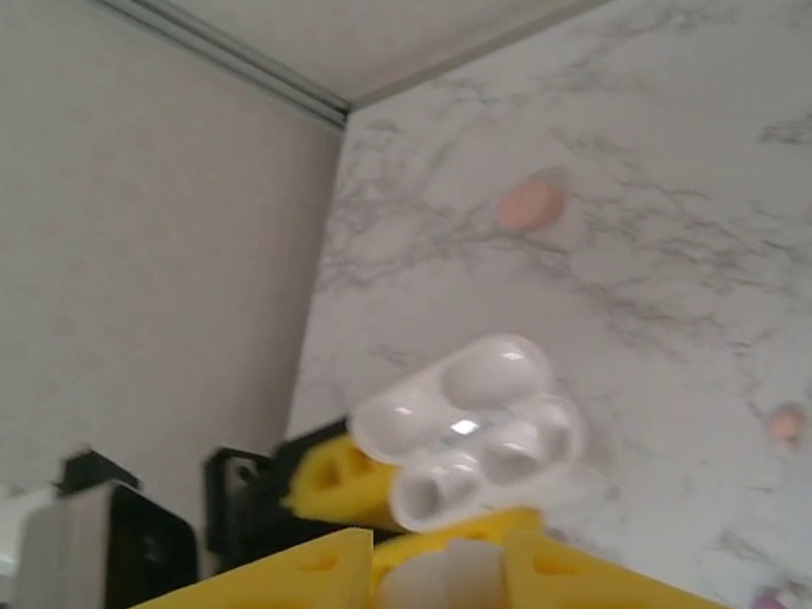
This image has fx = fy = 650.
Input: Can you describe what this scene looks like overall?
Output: A white marble-patterned surface meets plain pale panels at the left and top. A glossy white piece with rounded hollows sits near the middle, and a few small pinkish items are scattered on the surface. Yellow and black parts, including the gripper's, fill the lower left and bottom of the view.
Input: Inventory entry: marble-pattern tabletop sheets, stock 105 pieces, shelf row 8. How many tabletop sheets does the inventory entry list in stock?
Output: 105 pieces
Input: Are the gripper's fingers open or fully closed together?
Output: They are not fully closed, as there is a gap between the two tips with something whitish in it.
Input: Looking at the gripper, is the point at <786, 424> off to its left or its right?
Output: right
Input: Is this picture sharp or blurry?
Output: It is rather blurry, with soft edges on most of the objects.
